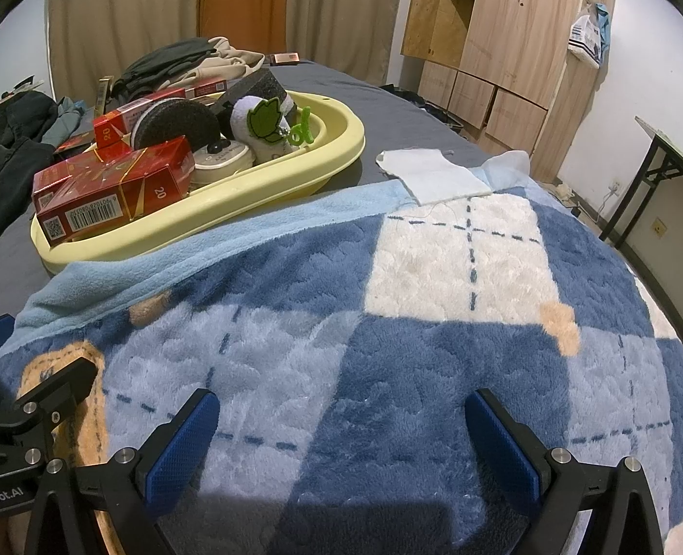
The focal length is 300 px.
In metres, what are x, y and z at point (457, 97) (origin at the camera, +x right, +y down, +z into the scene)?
(0.741, -1.186, 1.627)

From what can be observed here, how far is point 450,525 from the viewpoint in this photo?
7.3 centimetres

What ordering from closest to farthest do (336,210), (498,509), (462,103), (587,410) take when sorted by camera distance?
(498,509) → (587,410) → (336,210) → (462,103)

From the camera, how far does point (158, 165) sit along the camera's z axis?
154mm

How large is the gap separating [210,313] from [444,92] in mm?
2159

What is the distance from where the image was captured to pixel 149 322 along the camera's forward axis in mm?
128

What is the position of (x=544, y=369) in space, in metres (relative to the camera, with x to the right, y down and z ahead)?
(0.094, 0.040, 0.113)

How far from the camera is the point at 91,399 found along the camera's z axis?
9.6 centimetres

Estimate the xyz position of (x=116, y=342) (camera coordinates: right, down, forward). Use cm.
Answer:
(-11.2, 2.9, 11.8)

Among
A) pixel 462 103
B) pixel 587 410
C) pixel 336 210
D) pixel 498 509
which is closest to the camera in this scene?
pixel 498 509

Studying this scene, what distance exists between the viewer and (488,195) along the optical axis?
212mm

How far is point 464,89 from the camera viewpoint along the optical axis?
1.550 meters

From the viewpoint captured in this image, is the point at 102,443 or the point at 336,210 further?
the point at 336,210

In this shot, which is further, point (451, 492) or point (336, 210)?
point (336, 210)

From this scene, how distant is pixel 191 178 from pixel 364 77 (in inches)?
84.53

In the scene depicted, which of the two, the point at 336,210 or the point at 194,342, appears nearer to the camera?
the point at 194,342

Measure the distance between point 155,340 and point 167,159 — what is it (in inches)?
4.36

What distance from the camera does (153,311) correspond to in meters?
0.133

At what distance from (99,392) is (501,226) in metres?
0.250

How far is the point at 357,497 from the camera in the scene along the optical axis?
82mm

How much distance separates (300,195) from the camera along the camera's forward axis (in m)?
0.205

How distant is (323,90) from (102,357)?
1.484ft

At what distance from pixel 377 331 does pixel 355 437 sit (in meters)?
0.047
